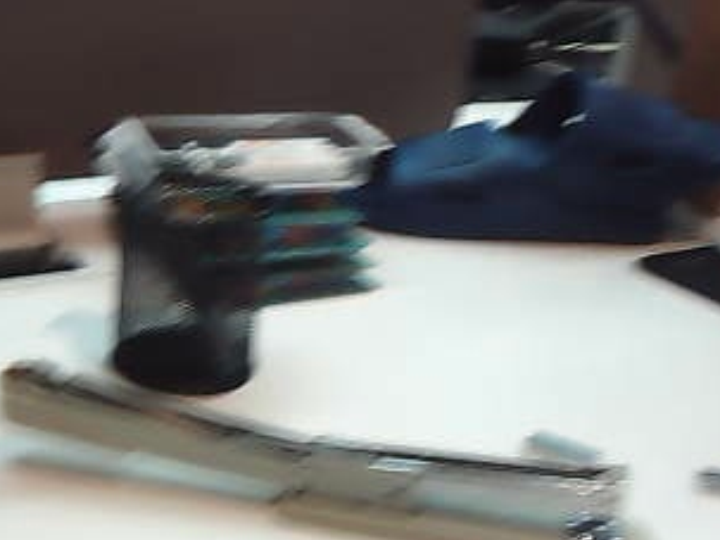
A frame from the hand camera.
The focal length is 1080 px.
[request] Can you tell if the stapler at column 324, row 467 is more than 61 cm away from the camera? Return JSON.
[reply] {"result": false}
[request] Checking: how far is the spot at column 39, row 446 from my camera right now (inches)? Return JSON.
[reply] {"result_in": 19.7}
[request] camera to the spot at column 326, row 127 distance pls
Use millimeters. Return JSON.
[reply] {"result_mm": 800}
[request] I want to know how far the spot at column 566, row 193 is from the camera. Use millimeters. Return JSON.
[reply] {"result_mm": 840}
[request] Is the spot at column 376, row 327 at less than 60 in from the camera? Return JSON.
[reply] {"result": true}
